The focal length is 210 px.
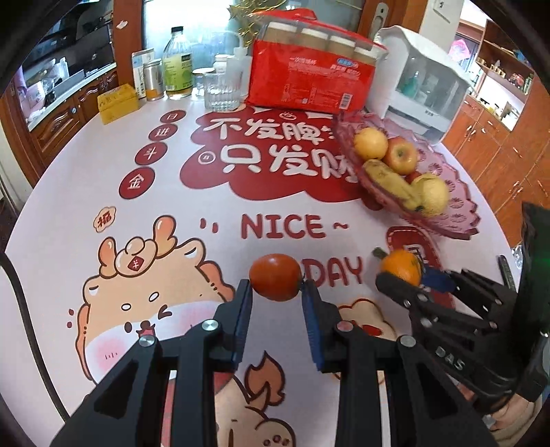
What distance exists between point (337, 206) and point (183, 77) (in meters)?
0.458

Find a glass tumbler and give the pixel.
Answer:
[222, 91]

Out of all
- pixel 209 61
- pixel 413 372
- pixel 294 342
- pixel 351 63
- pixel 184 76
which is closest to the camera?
pixel 413 372

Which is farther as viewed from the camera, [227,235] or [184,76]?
[184,76]

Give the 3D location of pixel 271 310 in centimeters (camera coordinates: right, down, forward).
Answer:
(-0.2, 6.8, 17.8)

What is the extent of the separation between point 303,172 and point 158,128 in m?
0.285

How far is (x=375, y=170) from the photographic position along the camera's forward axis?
23.3 cm

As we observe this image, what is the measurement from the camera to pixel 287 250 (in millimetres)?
214

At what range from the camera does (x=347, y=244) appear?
228mm

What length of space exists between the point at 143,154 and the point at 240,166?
6.49 inches

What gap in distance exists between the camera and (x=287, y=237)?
0.732 feet

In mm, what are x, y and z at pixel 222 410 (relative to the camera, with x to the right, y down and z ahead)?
(-41, 143, 122)

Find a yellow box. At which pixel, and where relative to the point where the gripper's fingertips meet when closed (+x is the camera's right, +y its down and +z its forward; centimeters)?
(117,103), offset (-36.3, -33.6, 18.8)

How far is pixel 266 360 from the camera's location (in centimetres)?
15.3

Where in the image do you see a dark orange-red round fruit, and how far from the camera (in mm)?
(275, 276), 107 mm

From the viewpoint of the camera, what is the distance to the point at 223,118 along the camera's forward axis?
355 millimetres

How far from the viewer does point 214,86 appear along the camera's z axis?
0.344m

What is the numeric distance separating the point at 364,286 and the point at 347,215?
3.69 inches

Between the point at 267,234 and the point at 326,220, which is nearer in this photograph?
the point at 267,234

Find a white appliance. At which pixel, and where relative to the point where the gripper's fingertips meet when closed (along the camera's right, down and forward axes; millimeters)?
[423, 82], offset (374, -410, 193)

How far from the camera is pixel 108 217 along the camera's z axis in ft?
0.666
